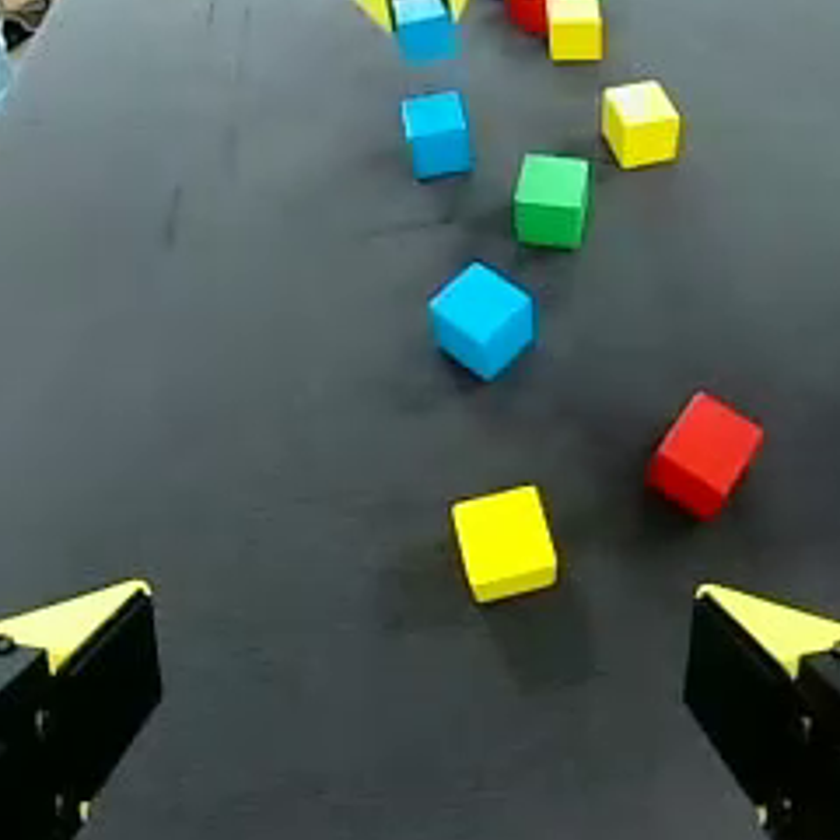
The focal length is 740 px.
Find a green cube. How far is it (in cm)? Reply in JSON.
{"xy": [551, 187], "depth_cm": 32.5}
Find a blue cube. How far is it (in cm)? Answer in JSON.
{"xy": [481, 313], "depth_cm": 29.4}
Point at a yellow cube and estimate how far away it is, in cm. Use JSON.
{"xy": [505, 540], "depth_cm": 24.3}
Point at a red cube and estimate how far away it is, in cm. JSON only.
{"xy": [708, 449], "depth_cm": 24.8}
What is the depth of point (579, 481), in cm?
28.0
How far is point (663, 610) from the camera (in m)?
0.246
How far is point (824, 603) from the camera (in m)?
0.234
